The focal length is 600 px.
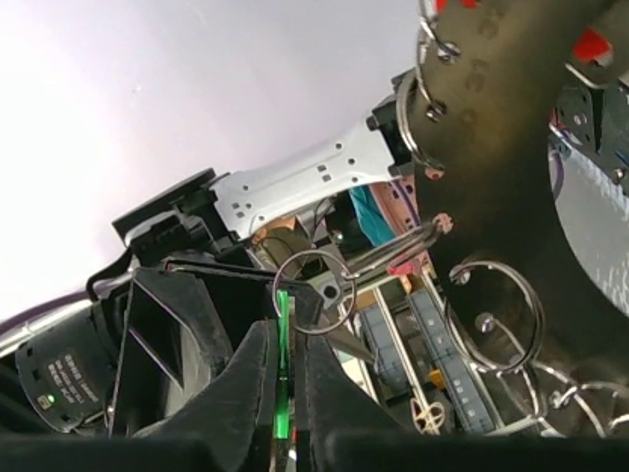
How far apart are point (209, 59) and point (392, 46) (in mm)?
254

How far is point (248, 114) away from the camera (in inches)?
33.20

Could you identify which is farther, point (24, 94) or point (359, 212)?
point (359, 212)

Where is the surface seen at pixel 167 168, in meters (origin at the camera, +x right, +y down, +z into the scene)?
(-0.215, -0.098, 0.864)

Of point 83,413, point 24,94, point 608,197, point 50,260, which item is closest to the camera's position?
point 83,413

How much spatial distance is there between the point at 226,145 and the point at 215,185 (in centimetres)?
27.7

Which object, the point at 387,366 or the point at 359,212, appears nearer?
the point at 359,212

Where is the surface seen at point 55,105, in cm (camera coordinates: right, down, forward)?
(-33.4, -16.8, 75.8)

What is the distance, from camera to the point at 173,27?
0.74m

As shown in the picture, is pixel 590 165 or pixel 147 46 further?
pixel 147 46

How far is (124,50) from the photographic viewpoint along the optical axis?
0.74 metres

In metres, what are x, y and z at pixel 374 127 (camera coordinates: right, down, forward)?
(0.052, -0.095, 0.530)

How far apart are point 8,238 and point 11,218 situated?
0.04 meters

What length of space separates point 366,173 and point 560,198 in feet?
0.82

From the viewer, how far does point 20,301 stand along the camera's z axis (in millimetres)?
958

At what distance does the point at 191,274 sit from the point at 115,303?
0.401ft

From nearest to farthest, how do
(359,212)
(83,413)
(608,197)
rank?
(83,413)
(608,197)
(359,212)

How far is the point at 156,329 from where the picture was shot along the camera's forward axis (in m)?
0.21

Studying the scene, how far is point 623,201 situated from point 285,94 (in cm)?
48.5

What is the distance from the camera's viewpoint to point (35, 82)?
2.403ft

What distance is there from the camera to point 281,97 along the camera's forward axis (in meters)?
0.84

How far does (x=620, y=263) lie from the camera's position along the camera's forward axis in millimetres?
567

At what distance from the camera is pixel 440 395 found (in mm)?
4023
